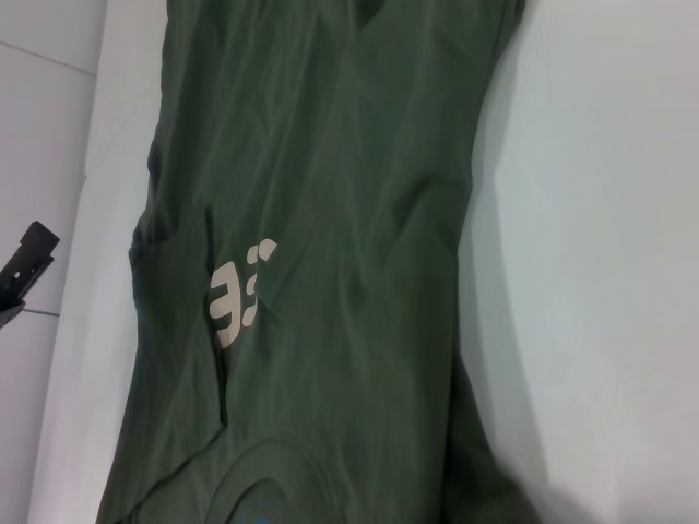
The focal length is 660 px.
the shirt at (329, 218) distance from lens: 0.34 m
pixel (652, 104) distance from lens: 0.20 m
pixel (651, 397) distance from lens: 0.19 m
